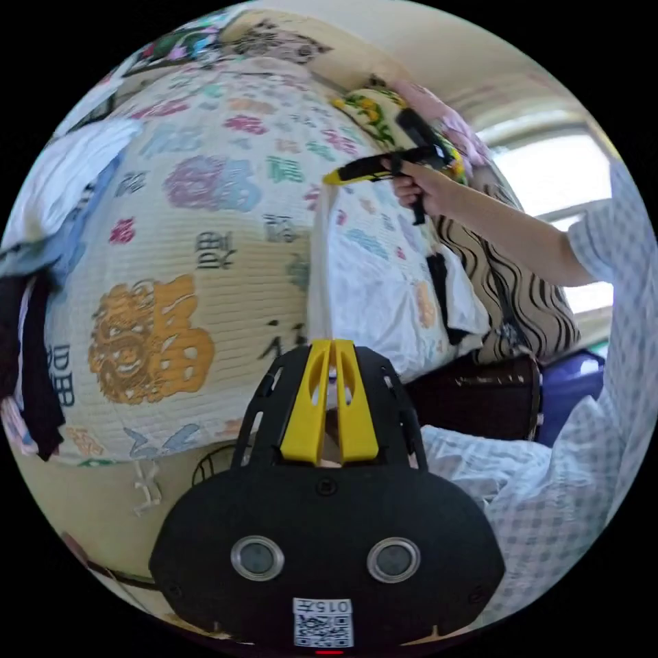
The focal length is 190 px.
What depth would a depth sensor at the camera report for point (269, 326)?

~26.0 cm

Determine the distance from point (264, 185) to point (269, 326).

~27.3 cm

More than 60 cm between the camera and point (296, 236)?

No

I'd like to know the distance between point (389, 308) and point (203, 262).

~36.8 cm

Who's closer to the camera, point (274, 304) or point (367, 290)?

Point (274, 304)

